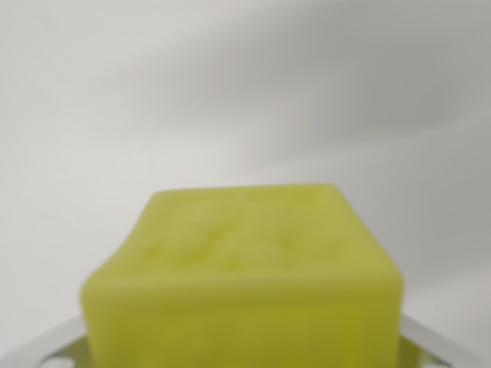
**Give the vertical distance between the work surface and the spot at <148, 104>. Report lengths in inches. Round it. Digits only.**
0

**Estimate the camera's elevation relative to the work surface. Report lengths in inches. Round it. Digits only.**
10

